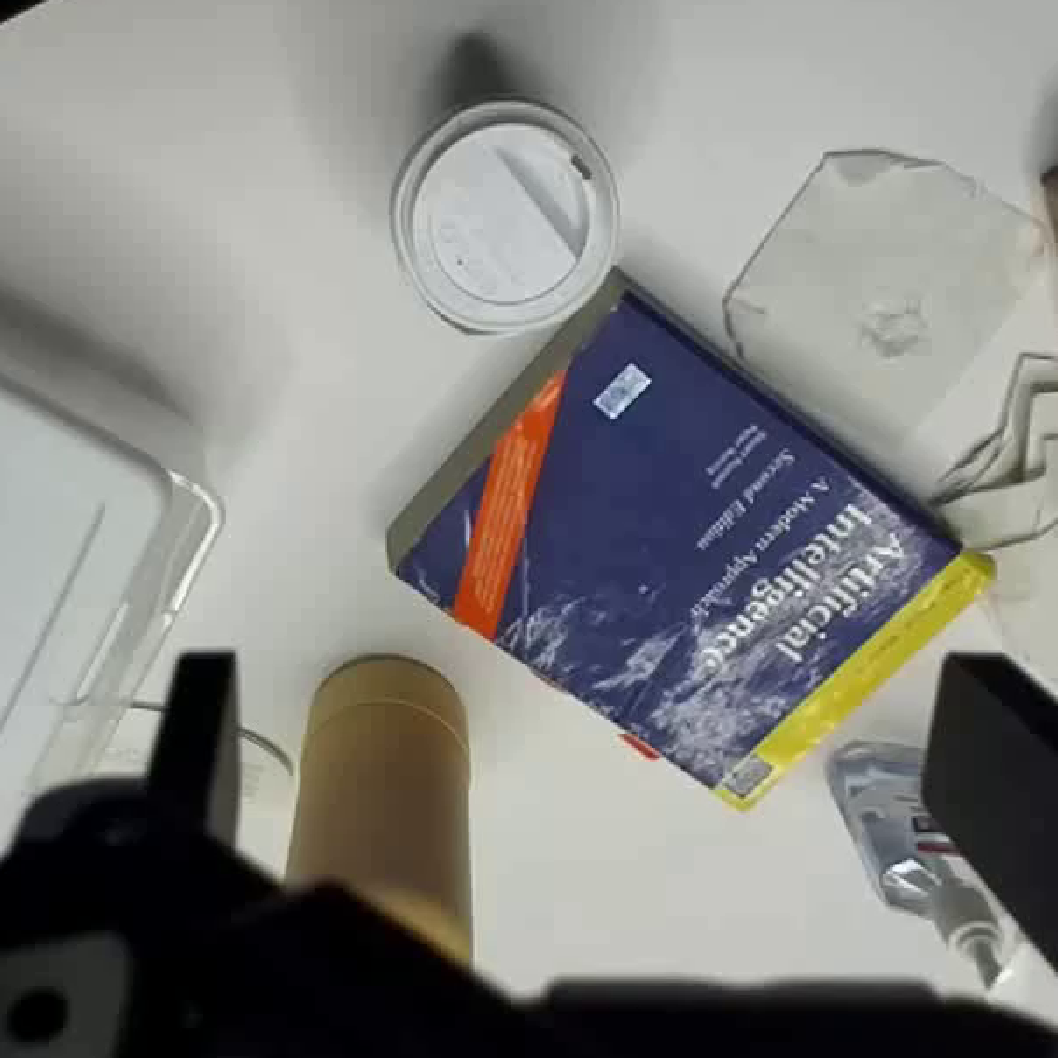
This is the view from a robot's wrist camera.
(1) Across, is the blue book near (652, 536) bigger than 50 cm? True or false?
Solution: False
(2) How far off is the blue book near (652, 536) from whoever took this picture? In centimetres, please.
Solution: 64.4
